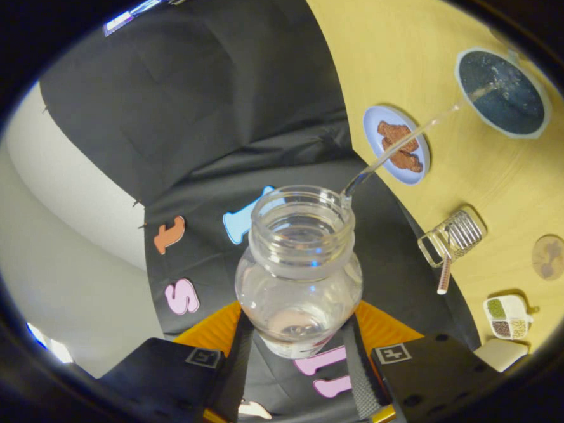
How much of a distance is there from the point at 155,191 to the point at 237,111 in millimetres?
929

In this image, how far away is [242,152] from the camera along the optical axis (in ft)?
3.653

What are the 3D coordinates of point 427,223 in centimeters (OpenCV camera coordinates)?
(35.7, 3.2, 42.2)

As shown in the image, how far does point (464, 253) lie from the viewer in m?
0.227

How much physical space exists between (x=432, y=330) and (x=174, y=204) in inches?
59.97

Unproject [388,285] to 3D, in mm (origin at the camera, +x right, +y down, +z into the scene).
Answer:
(319, 258, 533)

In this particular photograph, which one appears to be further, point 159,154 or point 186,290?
point 159,154

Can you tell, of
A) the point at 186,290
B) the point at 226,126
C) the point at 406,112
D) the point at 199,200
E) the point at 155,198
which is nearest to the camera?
the point at 406,112

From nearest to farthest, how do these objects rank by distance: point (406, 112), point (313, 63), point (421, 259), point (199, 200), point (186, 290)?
1. point (406, 112)
2. point (421, 259)
3. point (313, 63)
4. point (186, 290)
5. point (199, 200)

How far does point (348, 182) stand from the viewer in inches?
29.03

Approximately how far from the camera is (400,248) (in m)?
0.566

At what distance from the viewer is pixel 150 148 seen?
1.045m

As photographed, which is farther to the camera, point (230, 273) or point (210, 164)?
point (210, 164)

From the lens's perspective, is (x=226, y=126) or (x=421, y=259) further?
(x=226, y=126)

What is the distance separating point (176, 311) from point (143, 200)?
106.5cm

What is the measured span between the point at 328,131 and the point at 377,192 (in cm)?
44.0

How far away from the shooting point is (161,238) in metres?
1.195

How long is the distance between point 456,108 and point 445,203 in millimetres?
227

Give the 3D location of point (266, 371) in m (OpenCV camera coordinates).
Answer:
(-0.075, 0.676, 0.543)

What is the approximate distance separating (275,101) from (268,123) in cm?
15.6

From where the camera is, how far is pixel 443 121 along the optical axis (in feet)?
0.713

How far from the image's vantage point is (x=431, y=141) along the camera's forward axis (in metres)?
0.276

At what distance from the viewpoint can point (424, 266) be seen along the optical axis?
1.667ft
